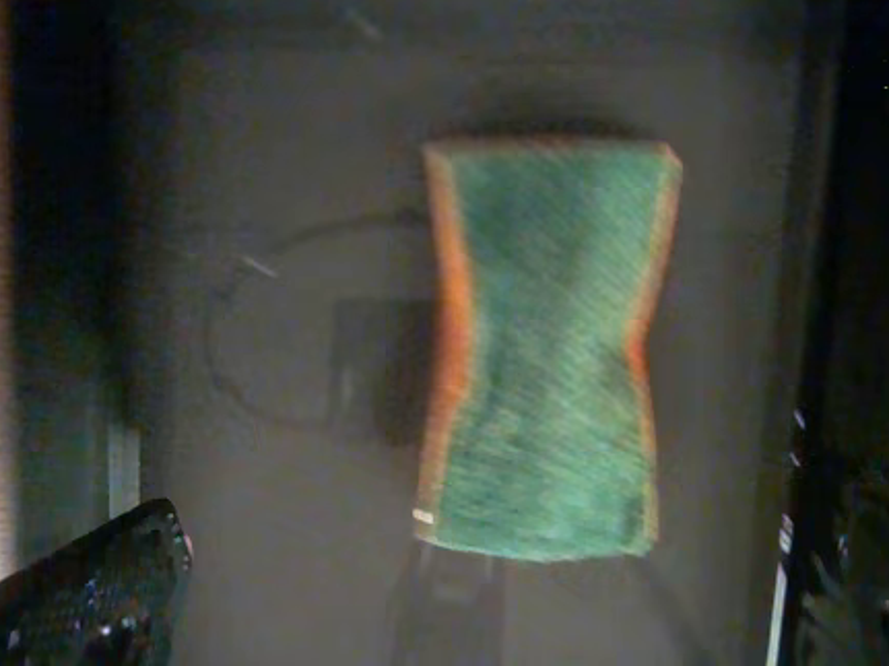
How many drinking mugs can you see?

None

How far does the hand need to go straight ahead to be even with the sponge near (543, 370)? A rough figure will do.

I'd say 6 centimetres.

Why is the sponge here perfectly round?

It isn't round; it narrows in the middle.

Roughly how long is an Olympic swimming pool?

An Olympic swimming pool is 50 metres long.

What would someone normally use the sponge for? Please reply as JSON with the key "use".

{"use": "scrubbing and washing dishes or surfaces"}

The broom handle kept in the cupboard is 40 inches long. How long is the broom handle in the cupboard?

The broom handle is 40 inches long.

